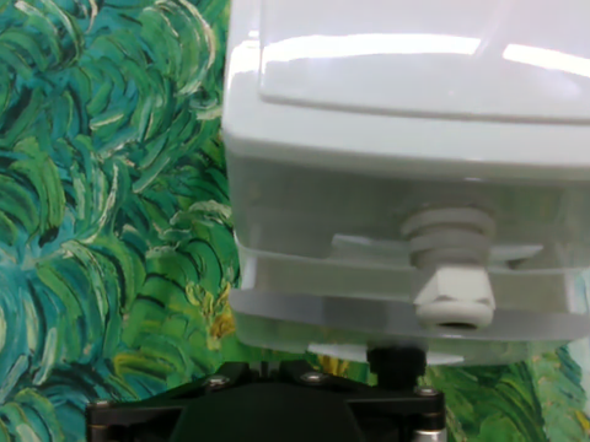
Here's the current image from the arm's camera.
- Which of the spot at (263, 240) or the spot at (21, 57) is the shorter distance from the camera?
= spot at (263, 240)
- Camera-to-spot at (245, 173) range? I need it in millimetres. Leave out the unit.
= 185
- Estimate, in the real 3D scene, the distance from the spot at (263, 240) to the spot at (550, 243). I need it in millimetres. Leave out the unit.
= 118
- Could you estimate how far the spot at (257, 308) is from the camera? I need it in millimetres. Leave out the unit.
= 256
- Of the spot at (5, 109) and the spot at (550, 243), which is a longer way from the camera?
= spot at (5, 109)
